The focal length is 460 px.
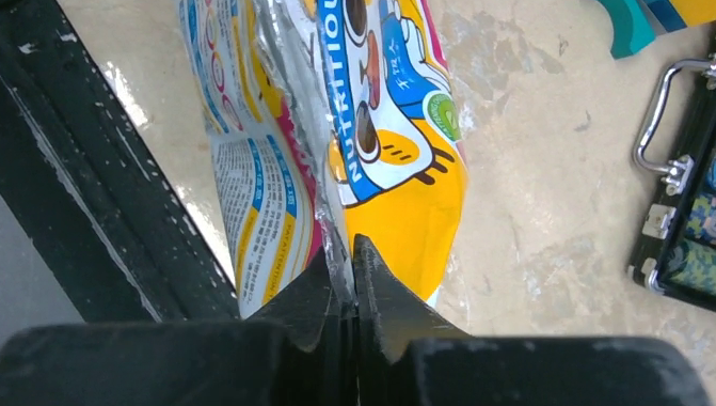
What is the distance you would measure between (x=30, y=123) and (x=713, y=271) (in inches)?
22.21

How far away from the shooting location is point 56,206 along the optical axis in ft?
1.16

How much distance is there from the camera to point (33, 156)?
347 millimetres

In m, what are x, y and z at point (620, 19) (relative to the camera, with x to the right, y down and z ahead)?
(0.225, -0.157, 0.390)

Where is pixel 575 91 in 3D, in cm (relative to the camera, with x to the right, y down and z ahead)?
(19.2, -9.8, 40.5)

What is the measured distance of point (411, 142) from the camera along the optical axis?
0.21 m

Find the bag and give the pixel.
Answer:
(364,87)

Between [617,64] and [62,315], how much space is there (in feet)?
1.68

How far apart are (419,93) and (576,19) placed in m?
0.24

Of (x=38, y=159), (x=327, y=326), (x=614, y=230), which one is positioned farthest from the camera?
(x=614, y=230)

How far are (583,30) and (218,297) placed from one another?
387 mm

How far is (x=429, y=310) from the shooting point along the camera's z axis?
3.49 inches

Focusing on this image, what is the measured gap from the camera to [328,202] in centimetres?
10.7

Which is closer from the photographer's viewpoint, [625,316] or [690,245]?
[690,245]

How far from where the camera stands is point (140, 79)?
35.6 cm

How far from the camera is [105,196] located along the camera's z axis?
0.36 metres

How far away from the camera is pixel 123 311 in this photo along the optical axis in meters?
0.37

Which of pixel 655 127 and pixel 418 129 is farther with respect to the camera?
pixel 655 127
